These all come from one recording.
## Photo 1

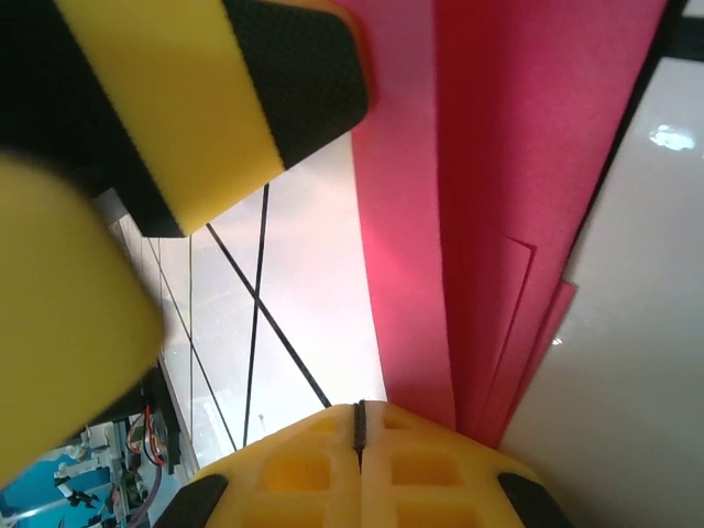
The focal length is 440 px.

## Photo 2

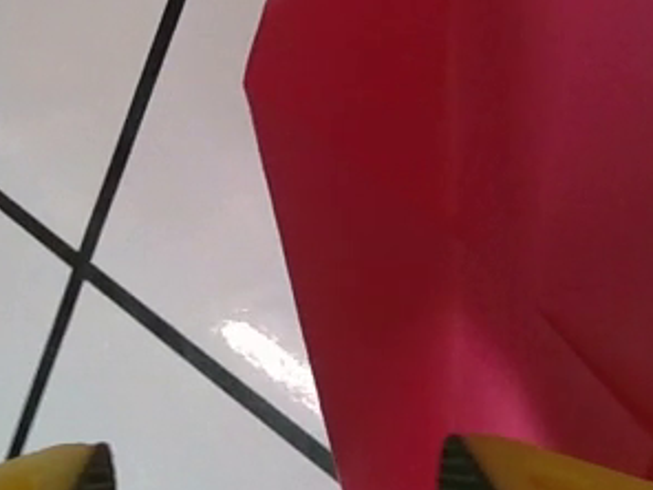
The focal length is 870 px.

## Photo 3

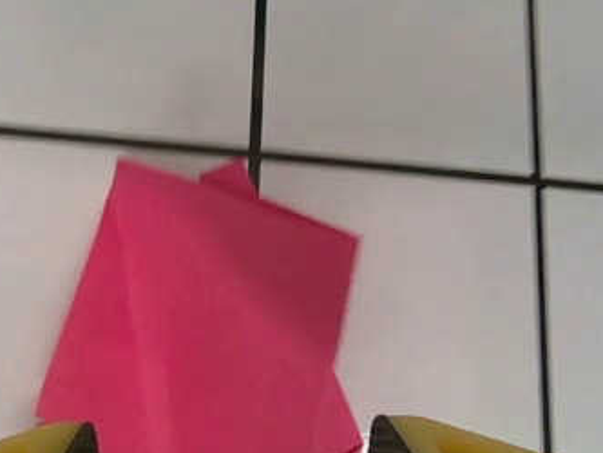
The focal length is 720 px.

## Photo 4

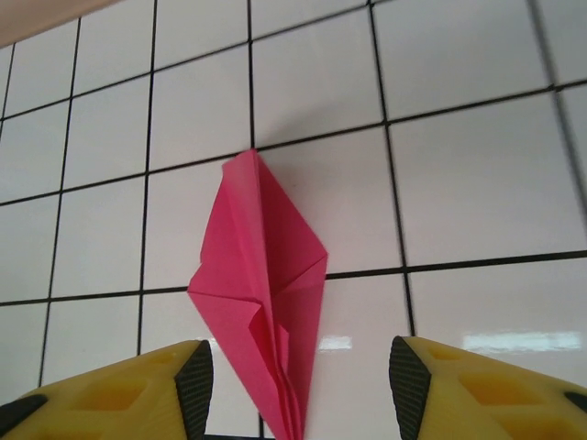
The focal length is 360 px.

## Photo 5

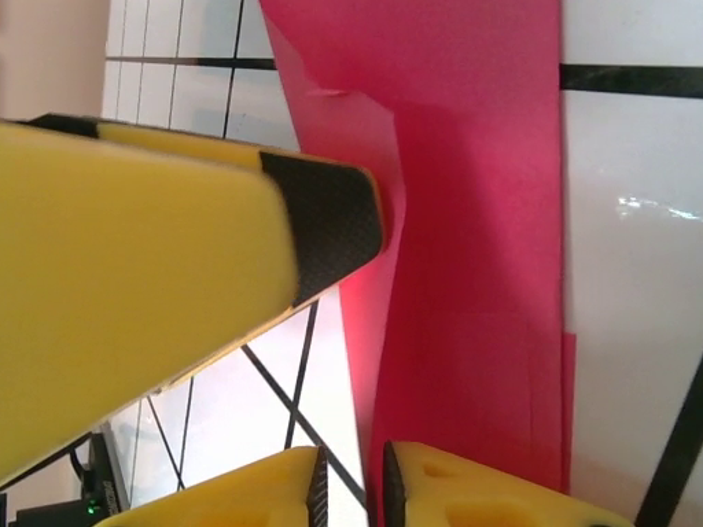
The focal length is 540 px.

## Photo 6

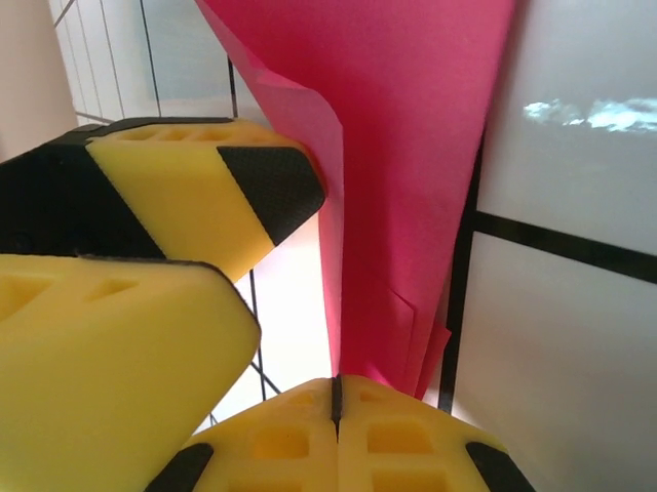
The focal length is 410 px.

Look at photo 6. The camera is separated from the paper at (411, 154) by 81 mm.
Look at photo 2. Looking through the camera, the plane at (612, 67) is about 117 mm away.
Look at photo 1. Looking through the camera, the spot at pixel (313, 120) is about 69 mm away.
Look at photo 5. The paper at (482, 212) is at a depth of 98 mm.
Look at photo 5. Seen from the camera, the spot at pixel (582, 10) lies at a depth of 85 mm.
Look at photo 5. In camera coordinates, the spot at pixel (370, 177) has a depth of 93 mm.
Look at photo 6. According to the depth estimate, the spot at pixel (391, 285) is 96 mm from the camera.
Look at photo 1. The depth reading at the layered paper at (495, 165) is 65 mm.
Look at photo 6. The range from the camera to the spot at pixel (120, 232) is 116 mm.
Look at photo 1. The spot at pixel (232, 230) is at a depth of 179 mm.
